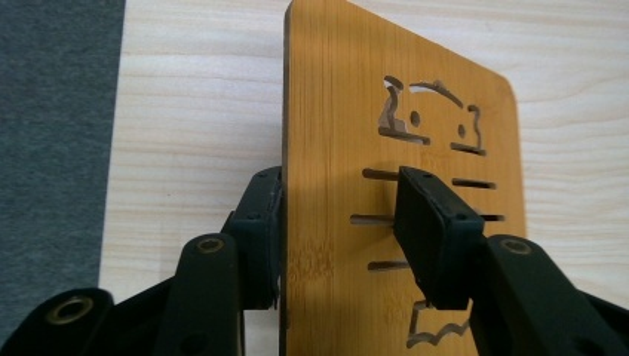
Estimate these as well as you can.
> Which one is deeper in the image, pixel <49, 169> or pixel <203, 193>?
pixel <49, 169>
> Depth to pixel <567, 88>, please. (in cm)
17.9cm
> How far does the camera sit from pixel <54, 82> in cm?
77.6cm
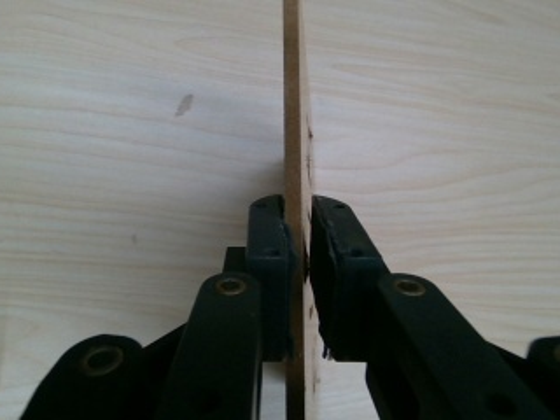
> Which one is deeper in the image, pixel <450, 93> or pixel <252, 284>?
pixel <450, 93>
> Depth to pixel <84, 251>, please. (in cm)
18.7cm
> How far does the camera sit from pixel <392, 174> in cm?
24.5cm
